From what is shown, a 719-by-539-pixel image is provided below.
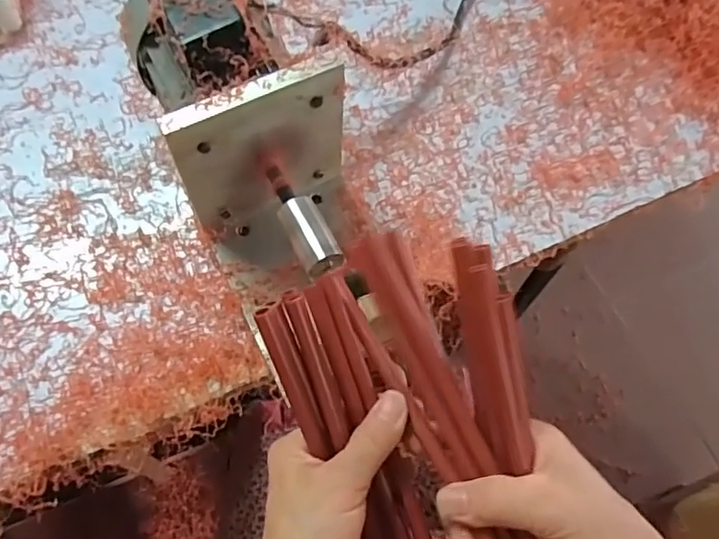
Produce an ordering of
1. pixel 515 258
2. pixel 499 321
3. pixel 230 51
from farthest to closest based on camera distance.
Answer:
pixel 515 258
pixel 230 51
pixel 499 321

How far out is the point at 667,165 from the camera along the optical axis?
0.46 metres

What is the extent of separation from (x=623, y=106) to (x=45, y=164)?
47.1 cm

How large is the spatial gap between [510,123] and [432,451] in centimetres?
29.2

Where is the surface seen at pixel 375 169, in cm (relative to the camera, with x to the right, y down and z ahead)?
(1.1, -7.7, 44.7)

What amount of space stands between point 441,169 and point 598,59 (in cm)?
17.2

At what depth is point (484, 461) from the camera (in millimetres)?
279

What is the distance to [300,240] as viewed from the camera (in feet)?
1.12

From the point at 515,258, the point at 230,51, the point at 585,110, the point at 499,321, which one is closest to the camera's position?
the point at 499,321

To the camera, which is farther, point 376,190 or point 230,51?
point 376,190

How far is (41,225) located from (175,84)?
6.33 inches

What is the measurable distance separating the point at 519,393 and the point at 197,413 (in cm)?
20.6

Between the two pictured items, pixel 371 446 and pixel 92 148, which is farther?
pixel 92 148

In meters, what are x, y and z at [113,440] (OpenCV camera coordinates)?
(-0.161, 0.112, 0.343)

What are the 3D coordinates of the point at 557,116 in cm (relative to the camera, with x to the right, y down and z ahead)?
(15.8, -12.2, 47.5)

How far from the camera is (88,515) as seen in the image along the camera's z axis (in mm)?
969

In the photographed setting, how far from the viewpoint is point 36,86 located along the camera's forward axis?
470 millimetres

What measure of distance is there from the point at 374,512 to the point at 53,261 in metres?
0.29

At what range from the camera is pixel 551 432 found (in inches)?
11.46

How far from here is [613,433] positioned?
1.14 m

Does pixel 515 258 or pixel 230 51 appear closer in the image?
pixel 230 51

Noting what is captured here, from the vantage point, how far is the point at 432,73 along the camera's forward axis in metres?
0.49

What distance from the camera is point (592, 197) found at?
0.44m
